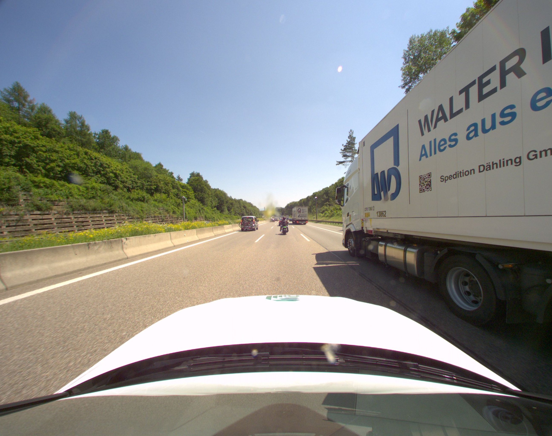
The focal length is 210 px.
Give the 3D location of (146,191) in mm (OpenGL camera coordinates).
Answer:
(-34585, 6389, -53622)

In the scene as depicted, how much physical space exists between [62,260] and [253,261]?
5482 mm

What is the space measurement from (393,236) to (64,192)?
4129cm

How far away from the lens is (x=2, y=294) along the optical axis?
4387mm

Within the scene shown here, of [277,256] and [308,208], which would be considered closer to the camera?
[277,256]

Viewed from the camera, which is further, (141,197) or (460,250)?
(141,197)

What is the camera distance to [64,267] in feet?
19.3

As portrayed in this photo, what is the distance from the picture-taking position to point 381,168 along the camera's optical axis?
529 cm

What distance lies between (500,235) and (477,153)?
41.7 inches

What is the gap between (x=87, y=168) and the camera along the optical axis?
3703 cm

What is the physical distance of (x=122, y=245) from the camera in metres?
8.17

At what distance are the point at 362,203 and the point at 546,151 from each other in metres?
4.75

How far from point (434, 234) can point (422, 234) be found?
1.02 feet

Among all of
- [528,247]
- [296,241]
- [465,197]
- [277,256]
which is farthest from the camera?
[296,241]

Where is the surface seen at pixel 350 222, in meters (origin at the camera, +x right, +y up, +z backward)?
(2.69, -0.20, -7.91)

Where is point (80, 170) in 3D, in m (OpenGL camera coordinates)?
(-34.94, 7.95, -36.19)

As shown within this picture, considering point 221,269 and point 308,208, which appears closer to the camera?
point 221,269

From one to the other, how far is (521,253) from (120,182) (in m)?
55.9

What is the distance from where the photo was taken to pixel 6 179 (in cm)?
2252

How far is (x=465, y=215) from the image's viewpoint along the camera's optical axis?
2884 mm

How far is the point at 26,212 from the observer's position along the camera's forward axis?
78.0 ft

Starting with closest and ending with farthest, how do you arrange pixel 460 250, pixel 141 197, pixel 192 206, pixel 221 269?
pixel 460 250 → pixel 221 269 → pixel 141 197 → pixel 192 206

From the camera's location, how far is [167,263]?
293 inches
